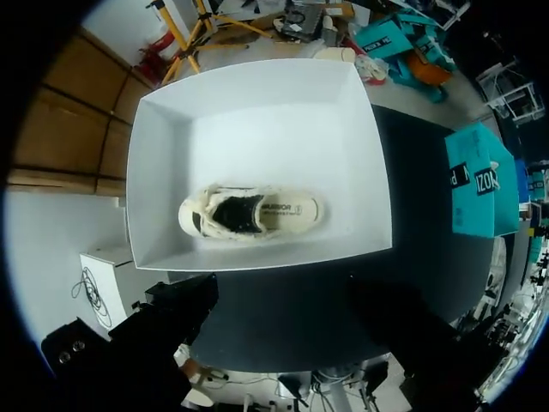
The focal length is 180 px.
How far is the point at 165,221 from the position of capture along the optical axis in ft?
0.998

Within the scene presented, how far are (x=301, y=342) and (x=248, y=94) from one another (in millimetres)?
545

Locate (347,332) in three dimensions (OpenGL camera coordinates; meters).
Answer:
(0.154, -0.288, -0.351)

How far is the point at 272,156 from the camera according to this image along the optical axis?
1.116 feet

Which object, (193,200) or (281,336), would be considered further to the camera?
(281,336)

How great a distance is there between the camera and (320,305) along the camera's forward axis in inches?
13.73

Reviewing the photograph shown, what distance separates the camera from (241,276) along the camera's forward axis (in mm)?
344

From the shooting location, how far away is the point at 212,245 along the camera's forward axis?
34.0 centimetres

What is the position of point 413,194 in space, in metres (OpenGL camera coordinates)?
(0.308, 0.046, -0.350)

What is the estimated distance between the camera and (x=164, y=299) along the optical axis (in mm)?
61

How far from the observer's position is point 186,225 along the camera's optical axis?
288 millimetres

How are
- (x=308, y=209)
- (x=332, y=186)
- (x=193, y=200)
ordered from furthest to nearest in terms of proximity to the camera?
(x=332, y=186)
(x=308, y=209)
(x=193, y=200)

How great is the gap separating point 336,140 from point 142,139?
1.235ft

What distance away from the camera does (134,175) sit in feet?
0.703

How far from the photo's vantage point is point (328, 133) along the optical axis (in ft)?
1.123

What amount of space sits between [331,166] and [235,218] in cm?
20.9

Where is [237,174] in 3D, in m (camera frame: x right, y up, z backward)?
(-0.092, 0.076, -0.339)

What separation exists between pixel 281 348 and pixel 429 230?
470 mm

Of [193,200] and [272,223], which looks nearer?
[193,200]

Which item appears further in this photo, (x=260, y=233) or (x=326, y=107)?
(x=326, y=107)

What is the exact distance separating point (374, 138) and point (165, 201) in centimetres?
38.0

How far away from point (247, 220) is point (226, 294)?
7.63 inches

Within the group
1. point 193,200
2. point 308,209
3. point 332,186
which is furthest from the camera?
point 332,186
